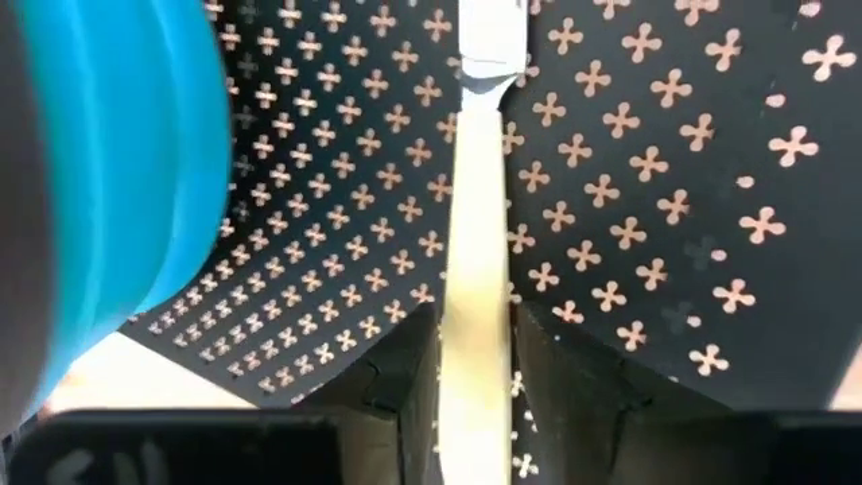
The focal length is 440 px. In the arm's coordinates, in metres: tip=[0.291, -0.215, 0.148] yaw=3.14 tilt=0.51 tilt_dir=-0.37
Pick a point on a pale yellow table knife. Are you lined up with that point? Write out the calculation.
Pale yellow table knife: pixel (474, 429)
Spot straight below the gripper: (474, 318)
Error right in the picture ≈ 0.002 m
Error up in the picture ≈ -0.028 m
Picture right, in the arm's axes = (cos(yaw), sin(yaw)) = (cos(3.14), sin(3.14)) = (-1.000, 0.002)
Picture up, in the arm's axes = (-sin(yaw), cos(yaw)) = (-0.002, -1.000)
Move = error right × picture right + error up × picture up = 0.002 × (-1.000, 0.002) + (-0.028) × (-0.002, -1.000) = (-0.002, 0.028) m
Target = tip + move = (0.291, -0.215) + (-0.002, 0.028) = (0.289, -0.187) m
Distance to move = √((-0.002)² + 0.028²) = 0.028 m
Lined up (within 0.02 m)? 0.028 ≥ 0.02, so no
